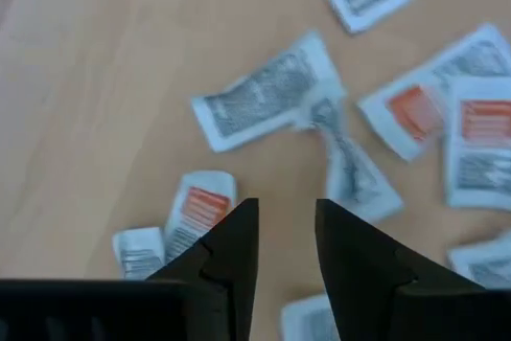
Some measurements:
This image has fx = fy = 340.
Which way, leftward or rightward in the camera's view, must the orange-printed packet at pixel (487,152) be slid to knock into the white packet at pixel (240,114)?
leftward
Setting something down next to the white packet at pixel (240,114) but not between the orange-printed packet at pixel (487,152) and the white packet at pixel (240,114), which side of the white packet at pixel (240,114) should it go, left or right?
left
